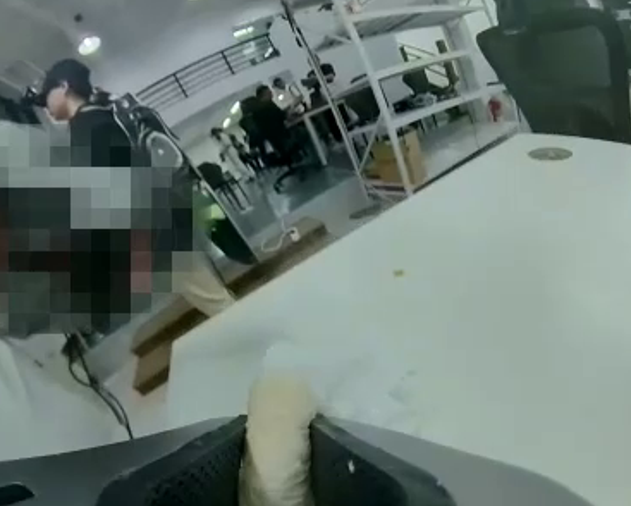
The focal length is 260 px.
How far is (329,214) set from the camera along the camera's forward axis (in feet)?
8.422

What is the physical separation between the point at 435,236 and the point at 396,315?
0.100m

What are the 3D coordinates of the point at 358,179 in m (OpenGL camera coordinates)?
(0.431, 0.727, -2.598)

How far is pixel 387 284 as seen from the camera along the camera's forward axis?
0.207 metres

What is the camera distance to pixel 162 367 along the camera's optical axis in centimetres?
138.3

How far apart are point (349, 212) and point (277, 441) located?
259.7cm

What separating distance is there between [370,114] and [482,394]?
104.13 inches

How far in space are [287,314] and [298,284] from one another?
0.041 m

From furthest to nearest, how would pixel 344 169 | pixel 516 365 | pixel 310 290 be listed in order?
pixel 344 169 > pixel 310 290 > pixel 516 365

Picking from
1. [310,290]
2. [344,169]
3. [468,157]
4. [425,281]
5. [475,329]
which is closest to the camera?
[475,329]

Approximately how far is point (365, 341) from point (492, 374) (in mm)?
79

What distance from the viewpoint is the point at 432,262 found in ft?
0.683

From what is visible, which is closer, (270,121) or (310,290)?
(310,290)

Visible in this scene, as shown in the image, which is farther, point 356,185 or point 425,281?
point 356,185

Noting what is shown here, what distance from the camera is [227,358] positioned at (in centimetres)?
20.3

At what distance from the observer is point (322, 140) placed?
3.452 metres

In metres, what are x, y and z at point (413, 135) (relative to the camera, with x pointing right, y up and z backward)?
(0.743, 0.892, -1.894)

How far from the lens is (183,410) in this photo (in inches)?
6.55

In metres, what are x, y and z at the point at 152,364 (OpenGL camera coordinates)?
(-1.117, -0.747, -1.462)

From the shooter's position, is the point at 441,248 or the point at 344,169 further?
the point at 344,169

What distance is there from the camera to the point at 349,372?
0.492 feet

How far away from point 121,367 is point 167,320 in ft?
2.506

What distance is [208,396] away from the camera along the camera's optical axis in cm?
17.1
